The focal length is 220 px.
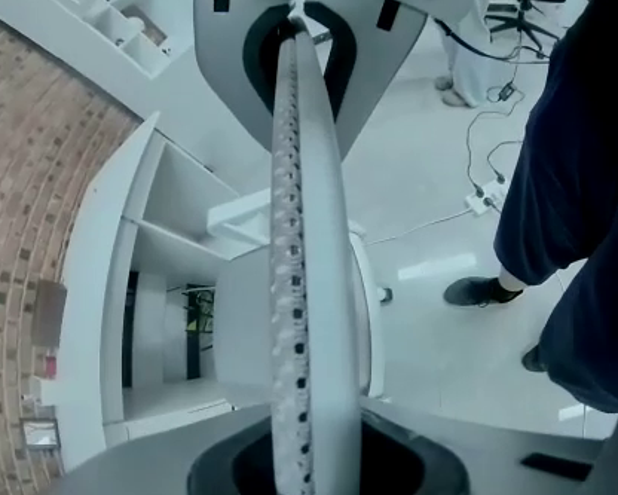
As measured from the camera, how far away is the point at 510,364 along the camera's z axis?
0.539 m

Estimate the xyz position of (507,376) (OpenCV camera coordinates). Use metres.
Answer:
(0.683, 0.412, 0.526)

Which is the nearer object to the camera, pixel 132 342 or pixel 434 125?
pixel 132 342

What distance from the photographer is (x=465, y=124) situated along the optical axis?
917 millimetres

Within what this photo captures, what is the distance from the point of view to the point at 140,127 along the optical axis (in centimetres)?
60.0

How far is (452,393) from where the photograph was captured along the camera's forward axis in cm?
58.3

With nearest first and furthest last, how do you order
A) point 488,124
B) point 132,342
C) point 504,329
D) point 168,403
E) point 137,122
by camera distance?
point 168,403
point 504,329
point 132,342
point 488,124
point 137,122

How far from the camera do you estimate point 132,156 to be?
53.3 centimetres

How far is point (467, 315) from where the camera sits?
26.11 inches

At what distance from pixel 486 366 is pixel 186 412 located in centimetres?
96.9

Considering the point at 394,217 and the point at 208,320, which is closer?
the point at 394,217

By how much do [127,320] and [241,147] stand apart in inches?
46.86

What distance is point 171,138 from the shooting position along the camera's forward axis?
1.254m

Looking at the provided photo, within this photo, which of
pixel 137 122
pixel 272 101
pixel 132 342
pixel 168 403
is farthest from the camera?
pixel 137 122

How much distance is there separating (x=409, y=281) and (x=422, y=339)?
0.720 ft

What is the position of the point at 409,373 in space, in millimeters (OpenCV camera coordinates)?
(358, 437, 668)

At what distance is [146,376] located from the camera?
726 millimetres

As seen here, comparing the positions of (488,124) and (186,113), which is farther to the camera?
(186,113)

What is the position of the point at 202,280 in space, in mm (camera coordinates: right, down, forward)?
(-507, 144, 1008)

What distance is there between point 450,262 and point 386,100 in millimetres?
968

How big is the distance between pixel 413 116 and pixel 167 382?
1.784 meters

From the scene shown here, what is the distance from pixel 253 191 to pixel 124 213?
89.3cm

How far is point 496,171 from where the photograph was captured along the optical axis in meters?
0.767
